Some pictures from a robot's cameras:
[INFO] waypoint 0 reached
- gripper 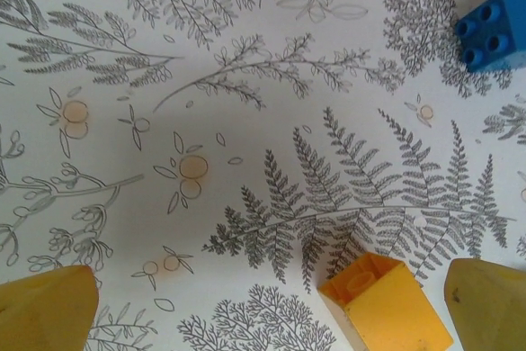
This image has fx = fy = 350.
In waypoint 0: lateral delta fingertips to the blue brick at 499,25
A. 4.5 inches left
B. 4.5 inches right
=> B
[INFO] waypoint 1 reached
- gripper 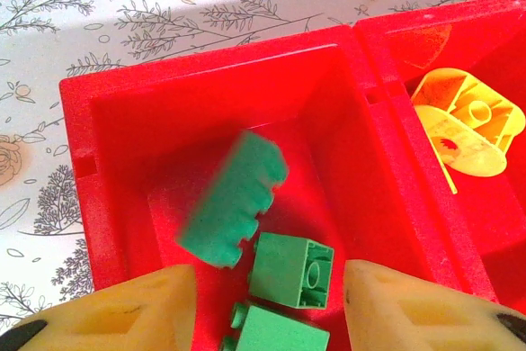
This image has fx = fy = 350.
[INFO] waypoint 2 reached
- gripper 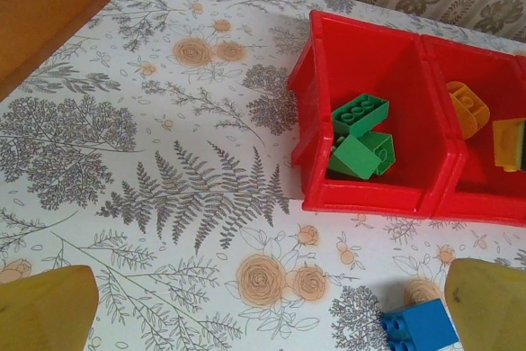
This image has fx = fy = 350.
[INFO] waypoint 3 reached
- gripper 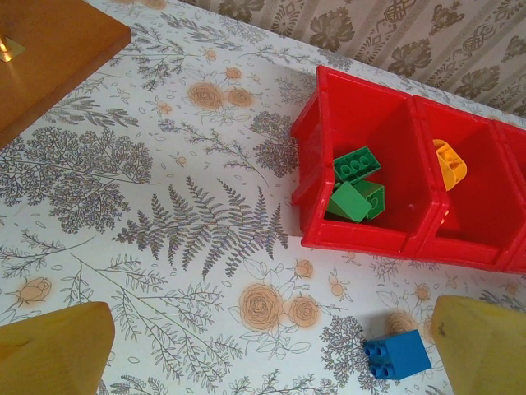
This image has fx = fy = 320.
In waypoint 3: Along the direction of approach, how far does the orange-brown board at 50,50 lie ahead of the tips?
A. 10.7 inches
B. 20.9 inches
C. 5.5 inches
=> A
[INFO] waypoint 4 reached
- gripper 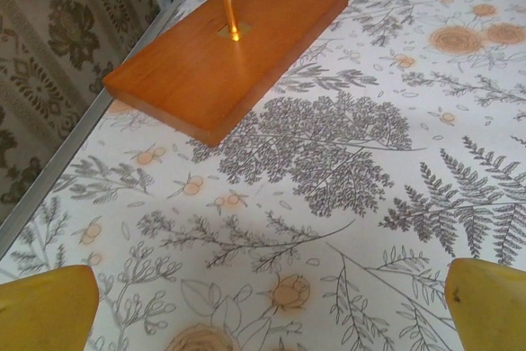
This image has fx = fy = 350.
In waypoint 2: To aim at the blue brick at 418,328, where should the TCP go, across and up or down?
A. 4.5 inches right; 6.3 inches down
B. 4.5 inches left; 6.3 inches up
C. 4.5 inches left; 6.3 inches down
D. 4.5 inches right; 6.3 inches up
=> A
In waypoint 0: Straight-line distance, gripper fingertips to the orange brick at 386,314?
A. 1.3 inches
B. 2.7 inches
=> B
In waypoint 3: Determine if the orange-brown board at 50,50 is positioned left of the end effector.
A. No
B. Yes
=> B
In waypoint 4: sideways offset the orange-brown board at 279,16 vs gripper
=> 0.4 inches right
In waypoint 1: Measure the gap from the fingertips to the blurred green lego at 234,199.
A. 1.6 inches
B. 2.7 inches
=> B
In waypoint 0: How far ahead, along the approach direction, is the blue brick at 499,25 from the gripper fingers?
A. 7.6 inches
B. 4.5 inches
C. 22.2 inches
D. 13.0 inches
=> B
